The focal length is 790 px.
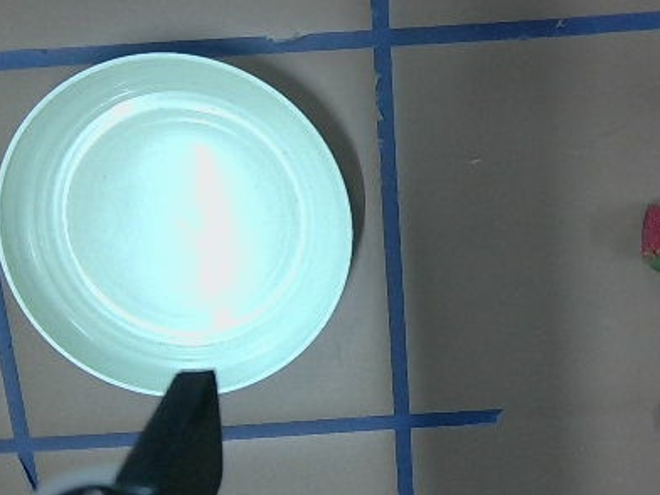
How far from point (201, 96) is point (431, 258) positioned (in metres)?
0.162

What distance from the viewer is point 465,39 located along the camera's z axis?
1.405 feet

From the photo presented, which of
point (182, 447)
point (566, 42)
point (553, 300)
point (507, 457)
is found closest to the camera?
point (182, 447)

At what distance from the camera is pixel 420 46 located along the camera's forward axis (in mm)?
431

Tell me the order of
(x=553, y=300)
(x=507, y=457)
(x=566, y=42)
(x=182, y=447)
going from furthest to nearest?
1. (x=507, y=457)
2. (x=553, y=300)
3. (x=566, y=42)
4. (x=182, y=447)

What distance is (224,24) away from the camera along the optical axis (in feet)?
1.422

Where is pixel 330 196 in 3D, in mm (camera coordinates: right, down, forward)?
(1, -29, 445)

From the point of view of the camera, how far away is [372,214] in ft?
1.511

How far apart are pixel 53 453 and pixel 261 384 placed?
0.140 metres

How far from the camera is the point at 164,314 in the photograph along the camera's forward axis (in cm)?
47.9

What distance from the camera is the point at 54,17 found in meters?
0.438

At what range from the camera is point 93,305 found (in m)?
0.478

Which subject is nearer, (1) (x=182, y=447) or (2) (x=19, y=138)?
(1) (x=182, y=447)

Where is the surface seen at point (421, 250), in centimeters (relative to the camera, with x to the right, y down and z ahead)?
(5.5, 0.1, 46.6)

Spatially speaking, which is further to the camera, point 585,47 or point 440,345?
point 440,345

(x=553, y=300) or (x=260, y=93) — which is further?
(x=553, y=300)

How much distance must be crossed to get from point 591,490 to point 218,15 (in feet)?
1.232

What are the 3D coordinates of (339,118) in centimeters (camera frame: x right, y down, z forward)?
(0.5, -7.3, 44.5)

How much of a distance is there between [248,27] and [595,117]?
20.2 centimetres

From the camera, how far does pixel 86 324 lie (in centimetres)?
47.8

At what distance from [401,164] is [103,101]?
0.168 metres

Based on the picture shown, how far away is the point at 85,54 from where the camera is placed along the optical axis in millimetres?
443

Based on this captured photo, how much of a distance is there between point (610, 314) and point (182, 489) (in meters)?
0.397
